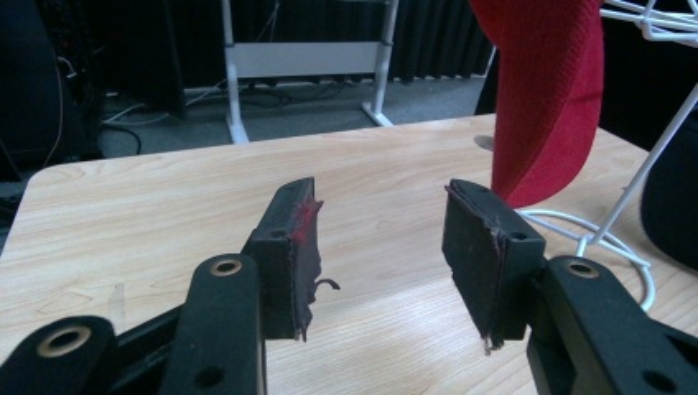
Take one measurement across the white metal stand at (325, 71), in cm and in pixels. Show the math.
True size ≈ 75.3 cm
Opposite edges: (226, 71), (387, 71)
Apparent size = 387 − 226 = 161 px
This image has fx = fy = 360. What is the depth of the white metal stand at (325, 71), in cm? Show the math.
Depth = focal length × true size ÷ apparent size = 360 × 75.3 ÷ 161 = 168.4 cm
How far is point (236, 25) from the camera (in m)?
1.639
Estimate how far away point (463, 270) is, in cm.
9.2
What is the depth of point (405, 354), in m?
0.239
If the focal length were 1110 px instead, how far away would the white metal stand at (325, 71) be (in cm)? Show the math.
Depth = focal length × true size ÷ apparent size = 1110 × 75.3 ÷ 161 = 519.1 cm
